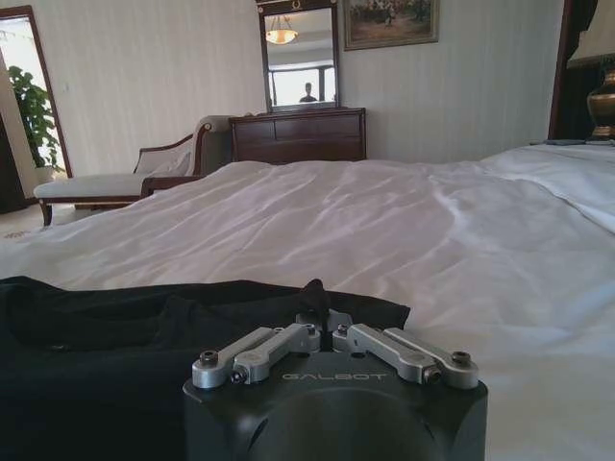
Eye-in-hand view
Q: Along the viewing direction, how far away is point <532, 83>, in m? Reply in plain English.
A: Depth: 3.12 meters.
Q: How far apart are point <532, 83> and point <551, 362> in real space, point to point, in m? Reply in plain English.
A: Roughly 3.55 meters.
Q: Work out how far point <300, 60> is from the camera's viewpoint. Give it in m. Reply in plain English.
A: About 3.40 meters.
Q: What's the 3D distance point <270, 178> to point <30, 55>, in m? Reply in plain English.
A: ~4.31 meters
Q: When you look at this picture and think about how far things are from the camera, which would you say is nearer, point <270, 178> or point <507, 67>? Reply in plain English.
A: Point <270, 178> is closer.
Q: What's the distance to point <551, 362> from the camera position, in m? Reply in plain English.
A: Looks like 0.33 meters.
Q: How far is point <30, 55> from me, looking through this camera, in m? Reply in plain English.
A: 4.06 meters from the camera.
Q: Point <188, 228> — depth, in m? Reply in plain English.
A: Approximately 0.79 meters.
